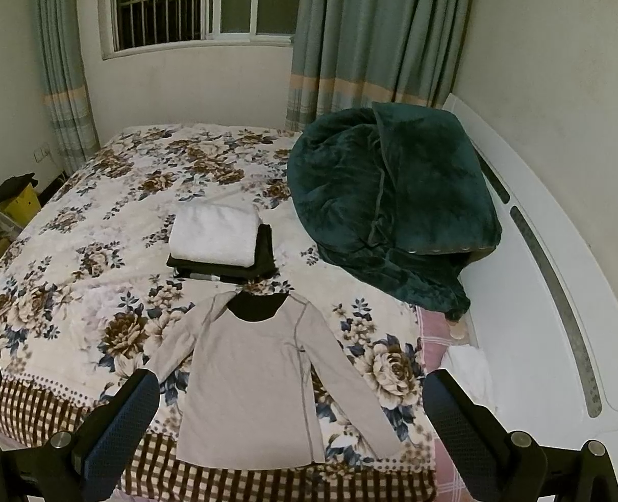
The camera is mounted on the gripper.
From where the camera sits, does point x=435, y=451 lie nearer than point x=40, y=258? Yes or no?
Yes
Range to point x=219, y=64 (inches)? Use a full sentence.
In camera coordinates, point x=219, y=64 has a depth of 62.3 in.
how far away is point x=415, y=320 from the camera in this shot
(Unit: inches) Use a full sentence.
The depth at point x=415, y=320 is 32.8 in.
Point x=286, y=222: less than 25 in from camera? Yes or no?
No
